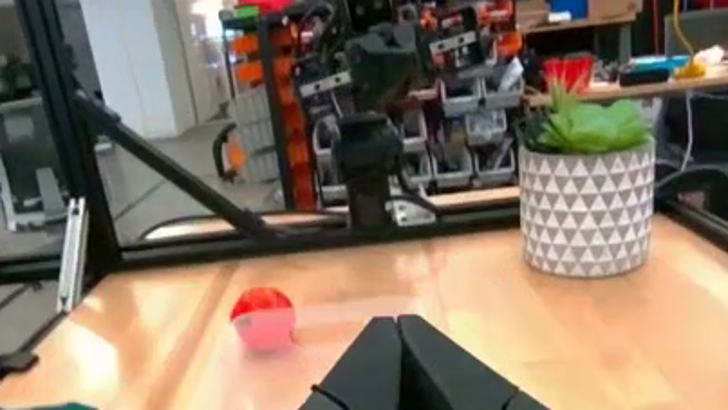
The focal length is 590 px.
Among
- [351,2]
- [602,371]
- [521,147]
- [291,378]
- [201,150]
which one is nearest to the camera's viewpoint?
[602,371]

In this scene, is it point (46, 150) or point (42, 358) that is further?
point (46, 150)

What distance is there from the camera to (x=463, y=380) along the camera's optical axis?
7.6 cm

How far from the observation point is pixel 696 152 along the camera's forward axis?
2837mm

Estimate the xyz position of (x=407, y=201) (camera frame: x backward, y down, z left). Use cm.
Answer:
(-80.5, -0.4, -5.8)

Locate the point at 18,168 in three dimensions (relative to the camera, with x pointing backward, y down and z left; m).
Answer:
(-3.046, -0.193, 1.841)

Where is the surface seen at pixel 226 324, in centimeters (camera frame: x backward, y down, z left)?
(-58.9, 12.2, 14.1)

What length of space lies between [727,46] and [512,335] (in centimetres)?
272.5

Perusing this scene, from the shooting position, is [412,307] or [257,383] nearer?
[257,383]

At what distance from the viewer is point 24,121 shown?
119.15 inches

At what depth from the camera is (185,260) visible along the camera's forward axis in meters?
0.769

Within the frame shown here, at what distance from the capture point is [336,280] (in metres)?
0.663

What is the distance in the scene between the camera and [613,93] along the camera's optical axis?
91.12 inches

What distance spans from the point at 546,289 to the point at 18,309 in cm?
292.4

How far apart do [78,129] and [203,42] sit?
177.62 inches

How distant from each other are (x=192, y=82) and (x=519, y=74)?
3435mm

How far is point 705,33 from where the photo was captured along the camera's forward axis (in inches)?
105.68

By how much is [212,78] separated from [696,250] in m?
4.803

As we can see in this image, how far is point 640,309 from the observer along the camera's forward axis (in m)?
0.528

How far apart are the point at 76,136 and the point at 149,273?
19.5 cm

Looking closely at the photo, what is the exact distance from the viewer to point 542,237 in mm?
616

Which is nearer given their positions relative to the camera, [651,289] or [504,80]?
[651,289]

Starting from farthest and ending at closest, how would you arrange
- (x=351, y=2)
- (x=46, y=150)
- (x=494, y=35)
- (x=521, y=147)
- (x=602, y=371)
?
1. (x=46, y=150)
2. (x=494, y=35)
3. (x=521, y=147)
4. (x=351, y=2)
5. (x=602, y=371)
